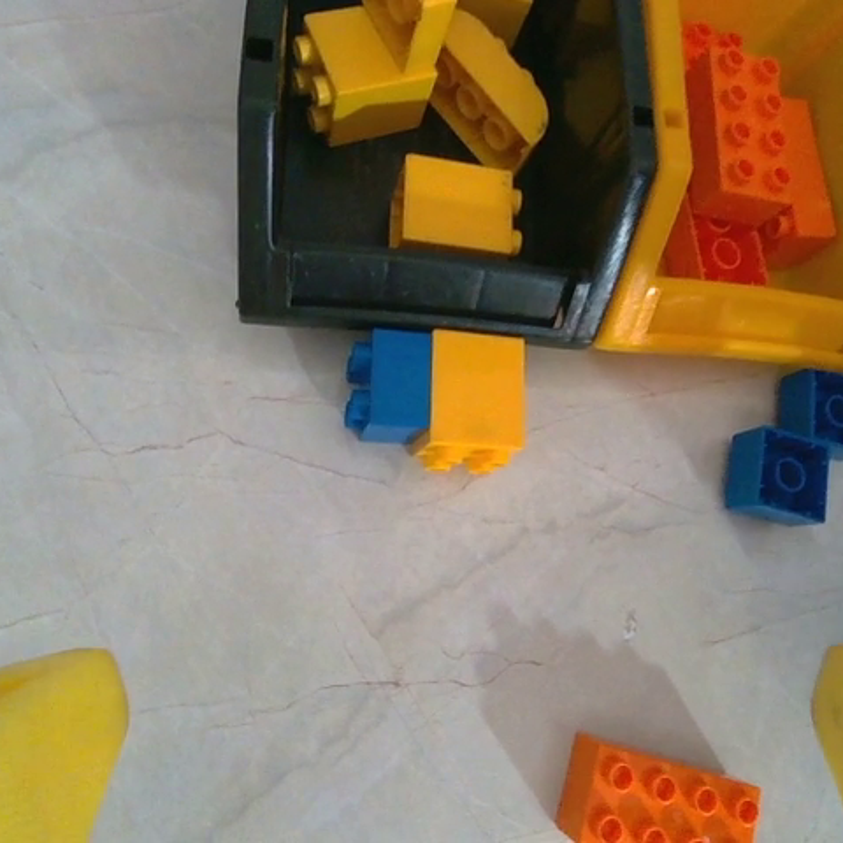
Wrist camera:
Question: Before approaching the orange brick @ column 622, row 794, how far must I move horizontally and vertically to be lined up?
Answer: The gripper is lined up with the orange brick @ column 622, row 794 once it moves 5.1 centimetres right and 13.3 centimetres down.

Question: Teleop check — nudging the hand 8 centimetres forward, would it still be short of the blue brick @ column 778, row 466? Answer yes or no.
Answer: yes

Question: Along the gripper's axis, how far is the yellow brick @ column 490, row 100 ahead of the jaws?
Answer: The fingertips would come level with the yellow brick @ column 490, row 100 after a forward move of 20.8 centimetres.

Question: What is the forward (approach-axis) distance from the jaw tips to the orange brick @ column 622, row 794?
Answer: Counting only the direction the gripper points, the orange brick @ column 622, row 794 is ahead of the jaw tips by 7.9 centimetres.

Question: To get the tool pointing straight at the yellow brick @ column 490, row 100, which way do I go and by how much?
Answer: The gripper is lined up with the yellow brick @ column 490, row 100 once it moves 1.0 centimetres right and 6.8 centimetres up.

Question: Relative to my gripper, is the blue brick @ column 778, row 466 on the left or the right?
Answer: In the photo, the blue brick @ column 778, row 466 is found to the right of the gripper.

